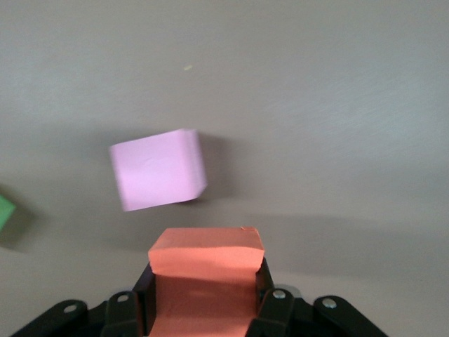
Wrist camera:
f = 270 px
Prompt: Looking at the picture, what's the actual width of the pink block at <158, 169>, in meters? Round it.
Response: Side to side, the width of the pink block at <158, 169> is about 0.06 meters.

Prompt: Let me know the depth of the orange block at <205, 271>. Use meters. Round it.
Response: The z-distance from the camera to the orange block at <205, 271> is 0.13 meters.

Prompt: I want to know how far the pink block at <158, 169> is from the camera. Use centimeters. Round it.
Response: The camera is separated from the pink block at <158, 169> by 23 centimeters.

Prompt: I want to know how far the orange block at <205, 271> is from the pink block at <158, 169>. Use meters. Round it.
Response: The orange block at <205, 271> and the pink block at <158, 169> sit about 0.12 meters from each other.

